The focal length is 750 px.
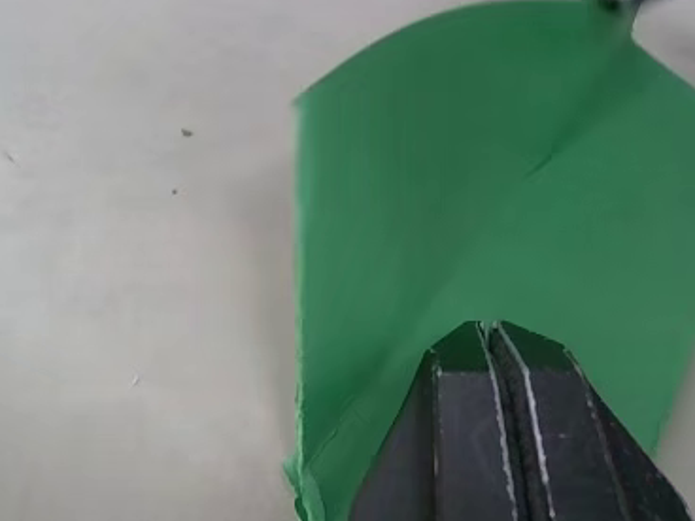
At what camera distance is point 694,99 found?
5.77 inches

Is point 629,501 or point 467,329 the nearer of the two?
point 629,501

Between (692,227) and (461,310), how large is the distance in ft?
0.166

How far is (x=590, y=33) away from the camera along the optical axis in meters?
0.139

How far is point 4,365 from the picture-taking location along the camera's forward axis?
10.8 centimetres

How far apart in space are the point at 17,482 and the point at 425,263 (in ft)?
0.204

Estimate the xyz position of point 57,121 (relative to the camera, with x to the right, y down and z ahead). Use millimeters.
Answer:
(-53, -25, 144)

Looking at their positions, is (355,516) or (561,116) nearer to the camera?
(355,516)

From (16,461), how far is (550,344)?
7.0 centimetres

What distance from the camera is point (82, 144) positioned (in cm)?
13.9

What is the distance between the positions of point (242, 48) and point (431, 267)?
7.0 cm

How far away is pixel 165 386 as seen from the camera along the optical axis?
0.343 feet

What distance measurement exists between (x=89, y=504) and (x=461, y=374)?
0.053 metres

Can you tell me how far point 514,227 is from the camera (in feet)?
0.399

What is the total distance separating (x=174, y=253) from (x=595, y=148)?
7.6cm

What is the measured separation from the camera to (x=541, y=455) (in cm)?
6.2

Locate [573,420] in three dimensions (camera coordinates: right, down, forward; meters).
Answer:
(0.020, 0.014, 0.065)

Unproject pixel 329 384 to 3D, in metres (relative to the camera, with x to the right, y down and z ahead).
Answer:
(-0.002, 0.017, 0.103)

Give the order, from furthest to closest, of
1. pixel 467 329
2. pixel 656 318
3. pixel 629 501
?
1. pixel 656 318
2. pixel 467 329
3. pixel 629 501

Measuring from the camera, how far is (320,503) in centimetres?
9.3

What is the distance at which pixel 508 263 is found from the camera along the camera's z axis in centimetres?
11.7

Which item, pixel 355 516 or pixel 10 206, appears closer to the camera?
pixel 355 516

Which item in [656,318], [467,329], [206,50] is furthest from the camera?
[206,50]
